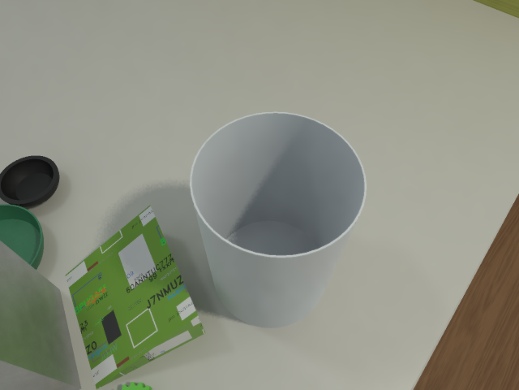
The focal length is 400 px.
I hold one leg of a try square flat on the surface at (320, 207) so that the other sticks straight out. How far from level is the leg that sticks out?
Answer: 0 deg
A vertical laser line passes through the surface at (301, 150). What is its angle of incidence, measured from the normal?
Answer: 90 deg
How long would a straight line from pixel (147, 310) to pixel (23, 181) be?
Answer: 22.9 cm
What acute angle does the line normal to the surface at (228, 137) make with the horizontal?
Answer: 0 deg
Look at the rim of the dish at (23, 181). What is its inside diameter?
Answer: 5.4 cm
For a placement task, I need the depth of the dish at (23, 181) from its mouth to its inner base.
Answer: 1.7 cm
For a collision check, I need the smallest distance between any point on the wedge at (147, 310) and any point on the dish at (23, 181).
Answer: 8.5 cm
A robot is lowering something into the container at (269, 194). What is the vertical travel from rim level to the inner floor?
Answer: 16.0 cm
